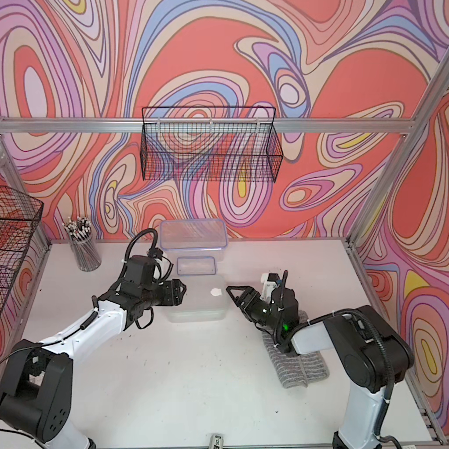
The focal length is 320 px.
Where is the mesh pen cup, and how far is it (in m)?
(88, 257), 1.093 m
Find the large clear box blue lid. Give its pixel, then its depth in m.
(177, 237), 1.249 m
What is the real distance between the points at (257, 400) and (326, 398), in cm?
19.1
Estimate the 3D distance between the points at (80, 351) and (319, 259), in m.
0.961
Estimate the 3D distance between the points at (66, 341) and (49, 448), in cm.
20.1
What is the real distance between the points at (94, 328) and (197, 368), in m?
0.440
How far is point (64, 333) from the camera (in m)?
0.522
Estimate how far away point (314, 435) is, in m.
0.814
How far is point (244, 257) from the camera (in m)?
1.190
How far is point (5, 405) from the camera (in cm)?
46.3
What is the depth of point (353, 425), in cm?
62.3
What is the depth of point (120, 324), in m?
0.620
